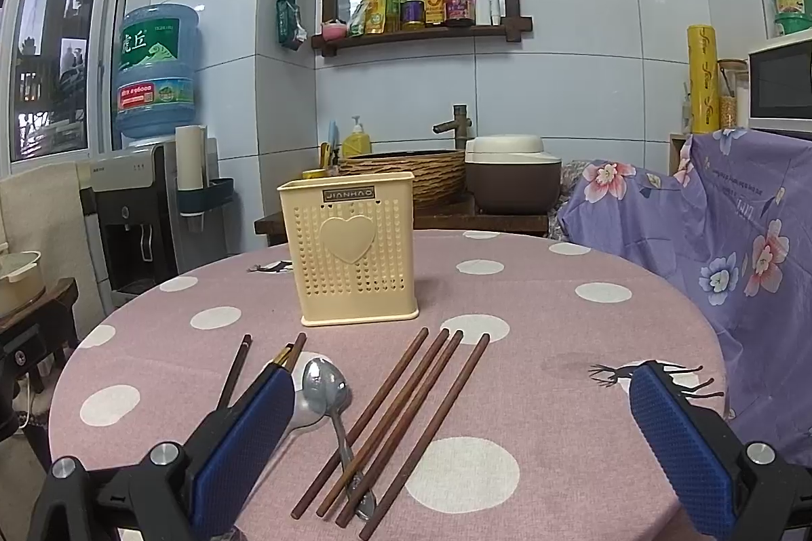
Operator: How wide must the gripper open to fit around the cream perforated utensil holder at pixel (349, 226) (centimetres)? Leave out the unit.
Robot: 12.8
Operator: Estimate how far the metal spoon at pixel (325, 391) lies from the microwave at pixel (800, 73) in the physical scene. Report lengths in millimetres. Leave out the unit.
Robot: 1073
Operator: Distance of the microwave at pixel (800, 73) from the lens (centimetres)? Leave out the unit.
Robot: 65.1
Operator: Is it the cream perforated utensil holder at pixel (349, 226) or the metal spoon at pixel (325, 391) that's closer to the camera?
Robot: metal spoon
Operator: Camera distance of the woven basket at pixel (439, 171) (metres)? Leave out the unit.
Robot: 1.059
